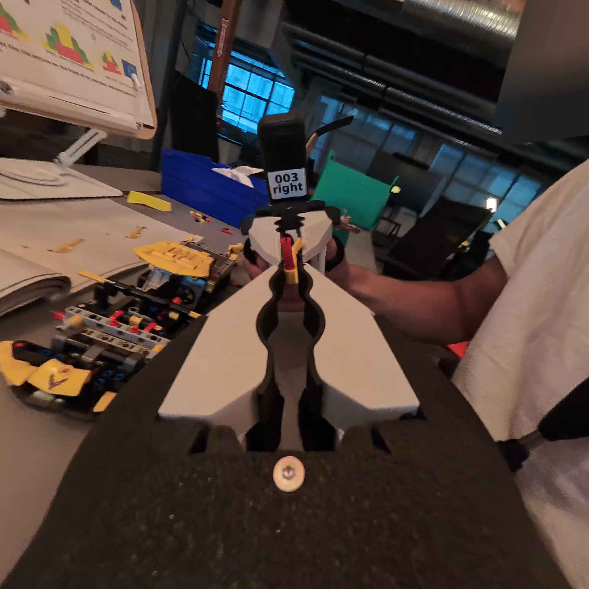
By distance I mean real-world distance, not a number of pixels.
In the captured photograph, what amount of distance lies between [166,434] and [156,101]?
5750 millimetres

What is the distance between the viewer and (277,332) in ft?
1.065

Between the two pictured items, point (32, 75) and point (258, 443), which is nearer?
point (258, 443)

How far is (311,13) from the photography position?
4405mm

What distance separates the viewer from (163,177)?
62.2 centimetres

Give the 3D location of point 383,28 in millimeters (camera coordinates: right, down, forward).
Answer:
(1402, -4193, 4080)

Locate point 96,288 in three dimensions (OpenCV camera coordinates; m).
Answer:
(-0.170, -0.005, 0.227)

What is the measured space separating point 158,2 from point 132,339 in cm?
598.1

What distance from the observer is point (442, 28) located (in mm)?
2709

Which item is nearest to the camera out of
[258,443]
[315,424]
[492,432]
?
[258,443]

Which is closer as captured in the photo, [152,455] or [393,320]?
[152,455]

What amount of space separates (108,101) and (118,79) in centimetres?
5.2

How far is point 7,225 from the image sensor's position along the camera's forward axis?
299 mm

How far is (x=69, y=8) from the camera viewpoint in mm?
362

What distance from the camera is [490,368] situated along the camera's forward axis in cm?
28.1

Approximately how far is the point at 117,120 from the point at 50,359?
0.433 m

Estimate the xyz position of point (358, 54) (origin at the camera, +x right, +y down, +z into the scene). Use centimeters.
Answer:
(111.9, -417.5, 450.9)

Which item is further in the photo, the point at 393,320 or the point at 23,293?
the point at 393,320

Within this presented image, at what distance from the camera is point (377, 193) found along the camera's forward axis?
4.698ft

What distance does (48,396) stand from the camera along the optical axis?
167 millimetres

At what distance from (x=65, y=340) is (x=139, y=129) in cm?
45.2

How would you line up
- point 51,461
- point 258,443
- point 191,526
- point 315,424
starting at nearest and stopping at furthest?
1. point 191,526
2. point 51,461
3. point 258,443
4. point 315,424

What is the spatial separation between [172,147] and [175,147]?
14 mm
